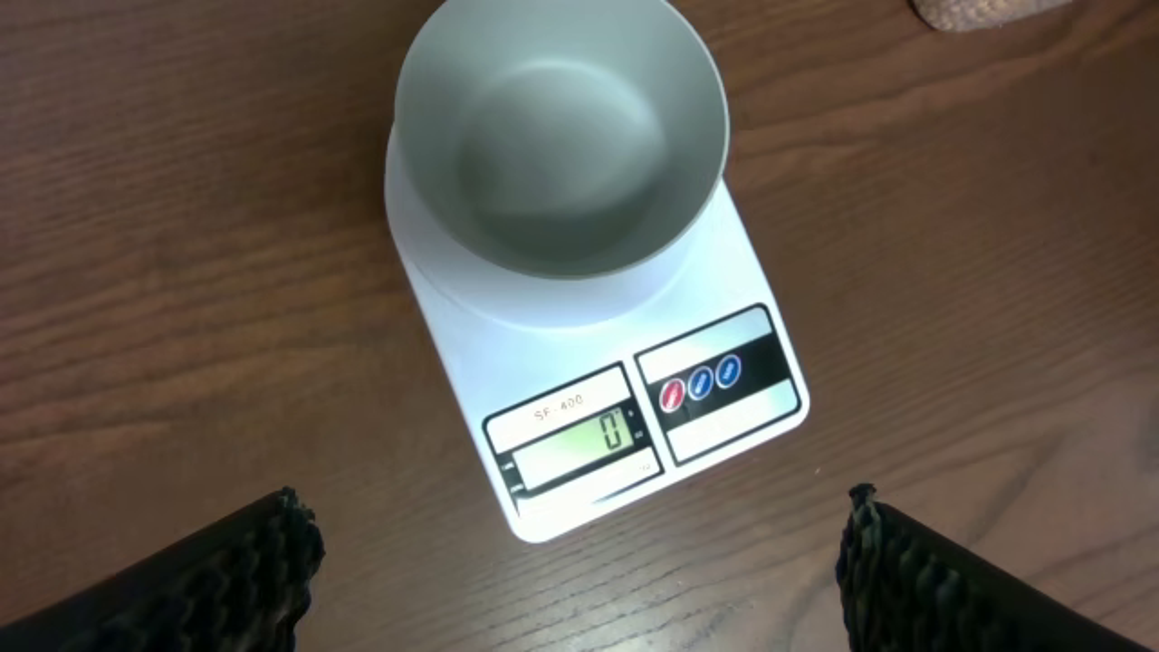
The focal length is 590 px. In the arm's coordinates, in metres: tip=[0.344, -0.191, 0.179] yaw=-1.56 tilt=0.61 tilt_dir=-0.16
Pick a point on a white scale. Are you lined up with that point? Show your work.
White scale: pixel (625, 370)
Spot straight below the gripper: (536, 458)
Offset right in the picture ≈ 0.038 m
Offset up in the picture ≈ 0.040 m
Picture right, in the arm's axes = (cos(yaw), sin(yaw)) = (cos(-1.56), sin(-1.56)) = (0.011, -1.000)
Picture up, in the arm's axes = (-sin(yaw), cos(yaw)) = (1.000, 0.011)
Move = offset right * picture right + offset up * picture up = 0.038 * (0.011, -1.000) + 0.040 * (1.000, 0.011) = (0.040, -0.038) m
New position = tip + move = (0.344, -0.191) + (0.040, -0.038) = (0.384, -0.229) m
Distance to move = sqrt(0.040^2 + (-0.038)^2) = 0.055 m
Lined up (within 0.02 m)? 0.055 >= 0.02, so no
